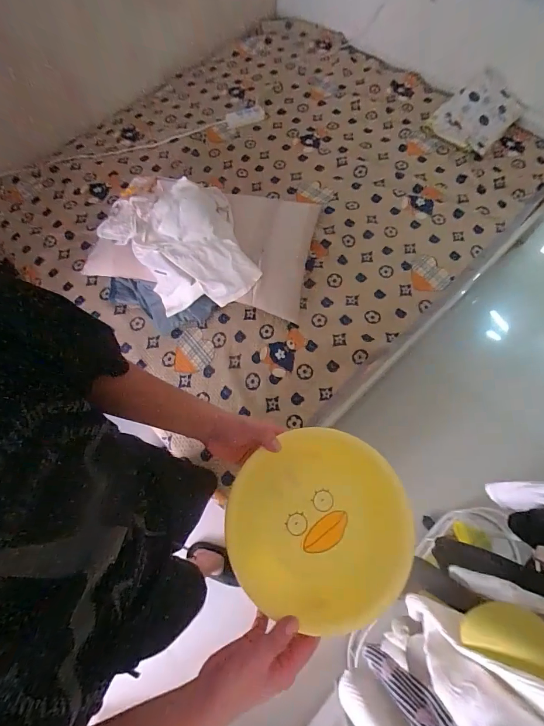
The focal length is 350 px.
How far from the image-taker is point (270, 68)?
5.371ft

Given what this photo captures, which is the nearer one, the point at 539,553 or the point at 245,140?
the point at 539,553

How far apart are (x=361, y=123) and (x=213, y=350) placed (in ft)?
4.128

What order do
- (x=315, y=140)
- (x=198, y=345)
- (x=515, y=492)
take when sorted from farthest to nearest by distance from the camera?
1. (x=315, y=140)
2. (x=198, y=345)
3. (x=515, y=492)

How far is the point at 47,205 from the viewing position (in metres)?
1.414

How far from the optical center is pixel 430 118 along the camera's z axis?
1552 millimetres

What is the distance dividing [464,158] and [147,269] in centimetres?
136.3

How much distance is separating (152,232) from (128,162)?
26.65 inches

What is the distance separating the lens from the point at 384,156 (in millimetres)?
1509

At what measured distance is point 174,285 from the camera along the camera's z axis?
1.109m

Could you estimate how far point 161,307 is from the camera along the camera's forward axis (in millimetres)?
1172

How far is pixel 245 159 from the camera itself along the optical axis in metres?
1.479

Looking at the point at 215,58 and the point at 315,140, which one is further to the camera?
the point at 215,58

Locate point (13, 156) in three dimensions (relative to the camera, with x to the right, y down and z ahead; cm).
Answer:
(-113.7, -90.8, 153.4)

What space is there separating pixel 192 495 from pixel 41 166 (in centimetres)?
149.0

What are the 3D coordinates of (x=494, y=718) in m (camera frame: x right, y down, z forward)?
(0.222, 0.354, 0.347)

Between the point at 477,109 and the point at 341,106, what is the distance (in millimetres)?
567

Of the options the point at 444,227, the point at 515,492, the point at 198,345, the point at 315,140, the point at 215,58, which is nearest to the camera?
the point at 515,492

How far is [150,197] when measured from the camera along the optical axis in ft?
3.402

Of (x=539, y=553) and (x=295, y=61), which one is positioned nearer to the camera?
(x=539, y=553)

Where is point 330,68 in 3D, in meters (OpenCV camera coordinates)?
(0.271, -1.367, 1.621)

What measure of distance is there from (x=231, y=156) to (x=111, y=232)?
0.733 m

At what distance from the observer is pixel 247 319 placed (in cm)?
122.1
